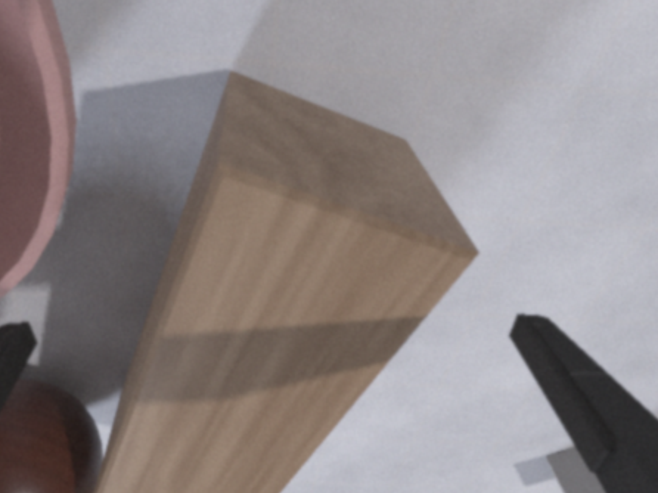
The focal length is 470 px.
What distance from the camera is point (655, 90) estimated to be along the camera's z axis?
0.464ft

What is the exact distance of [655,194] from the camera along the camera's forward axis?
0.16 m

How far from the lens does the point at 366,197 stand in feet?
0.30

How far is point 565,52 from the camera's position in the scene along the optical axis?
0.13 m

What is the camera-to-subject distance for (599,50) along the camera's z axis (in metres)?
0.13

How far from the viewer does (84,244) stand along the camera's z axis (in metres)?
0.14

